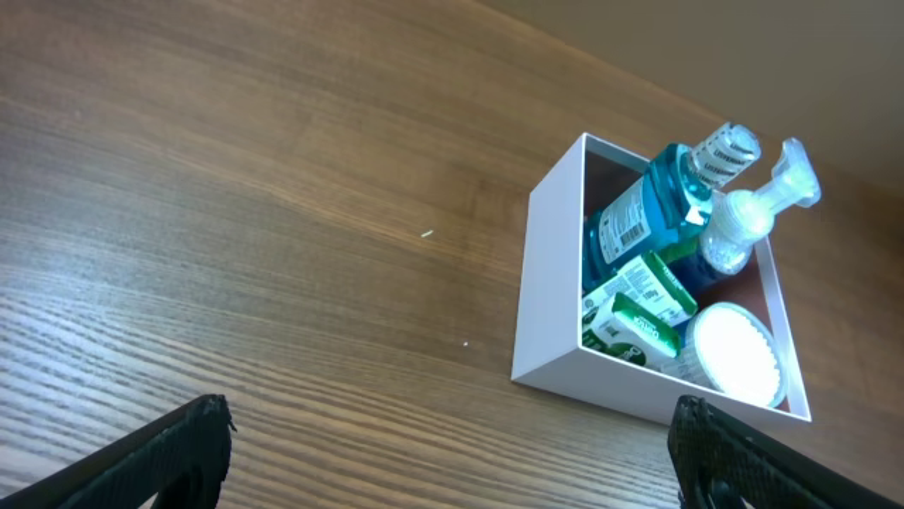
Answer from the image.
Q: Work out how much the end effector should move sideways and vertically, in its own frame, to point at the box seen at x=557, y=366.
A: Right 2.8 in, down 5.2 in.
